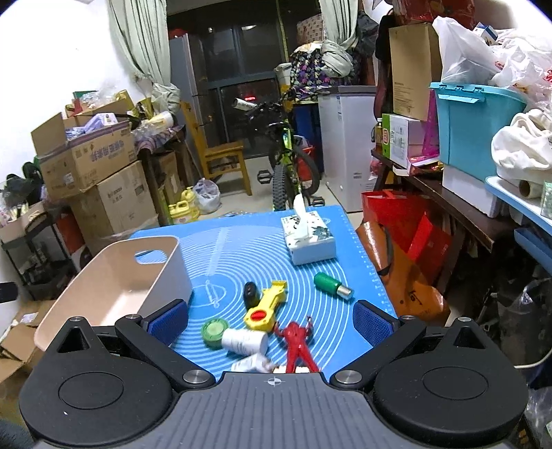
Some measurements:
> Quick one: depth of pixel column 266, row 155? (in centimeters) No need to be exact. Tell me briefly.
Along the camera's viewing axis, pixel column 266, row 155 is 327 cm out.
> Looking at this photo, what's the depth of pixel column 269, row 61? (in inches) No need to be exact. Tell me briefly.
The distance from the camera to pixel column 269, row 61 is 102 in.
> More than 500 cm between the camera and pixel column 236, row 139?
no
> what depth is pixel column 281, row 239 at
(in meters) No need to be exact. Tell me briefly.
The depth of pixel column 281, row 239 is 0.62 m.
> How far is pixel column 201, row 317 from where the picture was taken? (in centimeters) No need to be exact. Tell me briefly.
The camera is separated from pixel column 201, row 317 by 43 cm.
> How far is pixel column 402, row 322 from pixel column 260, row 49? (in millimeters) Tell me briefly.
As the crow flies, pixel column 402, row 322 to pixel column 260, row 49 is 3407 mm.
